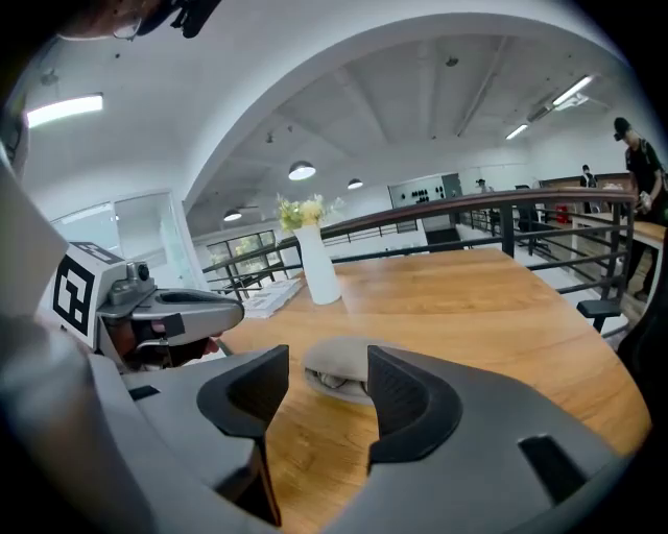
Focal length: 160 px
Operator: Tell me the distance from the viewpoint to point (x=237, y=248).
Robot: ~6072 millimetres
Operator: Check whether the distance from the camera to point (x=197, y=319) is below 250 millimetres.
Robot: yes
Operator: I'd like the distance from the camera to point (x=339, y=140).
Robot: ~3876 millimetres
